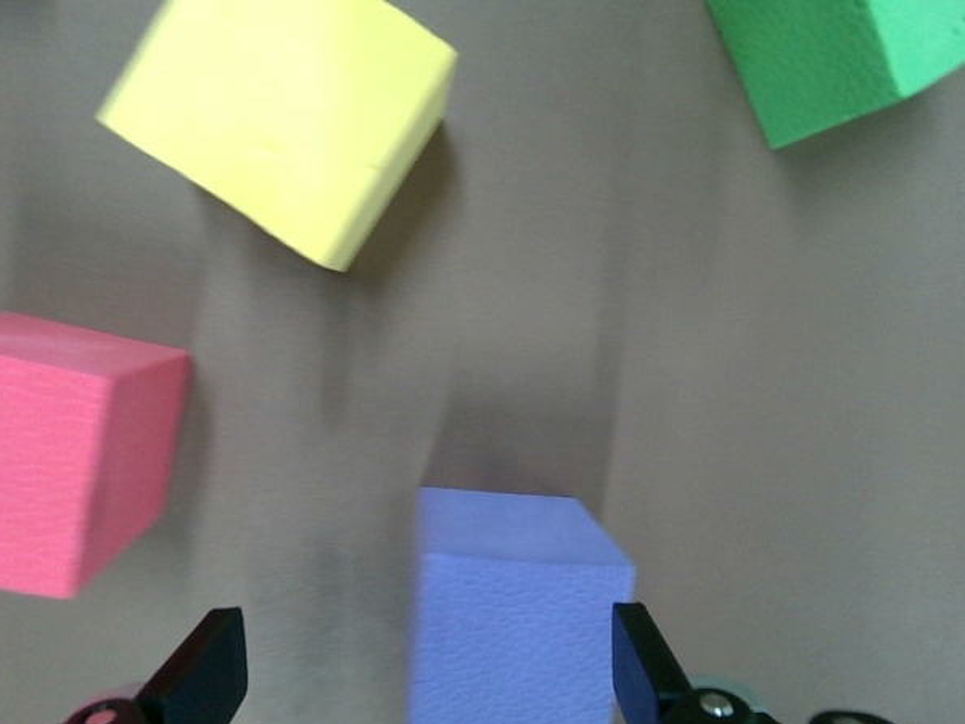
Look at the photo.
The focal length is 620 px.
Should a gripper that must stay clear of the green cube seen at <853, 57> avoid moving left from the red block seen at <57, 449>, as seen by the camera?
No
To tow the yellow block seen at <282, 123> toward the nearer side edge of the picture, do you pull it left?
Yes
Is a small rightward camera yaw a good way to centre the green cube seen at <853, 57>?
Yes
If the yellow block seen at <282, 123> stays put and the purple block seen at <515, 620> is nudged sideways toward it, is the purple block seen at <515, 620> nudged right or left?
Left
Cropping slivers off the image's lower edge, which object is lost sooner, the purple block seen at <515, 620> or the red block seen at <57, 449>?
The purple block
